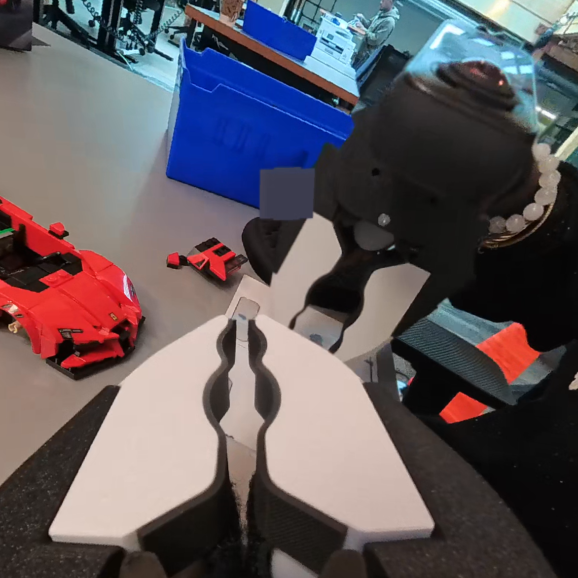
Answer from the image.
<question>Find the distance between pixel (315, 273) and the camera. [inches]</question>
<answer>9.0 in</answer>
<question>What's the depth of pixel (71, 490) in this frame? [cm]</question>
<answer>6.2 cm</answer>
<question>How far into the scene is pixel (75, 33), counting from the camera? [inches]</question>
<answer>139.5 in</answer>
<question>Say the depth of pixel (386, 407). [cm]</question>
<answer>8.8 cm</answer>
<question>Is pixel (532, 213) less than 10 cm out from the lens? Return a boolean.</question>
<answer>False</answer>
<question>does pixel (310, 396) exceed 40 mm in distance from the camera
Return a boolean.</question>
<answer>True</answer>
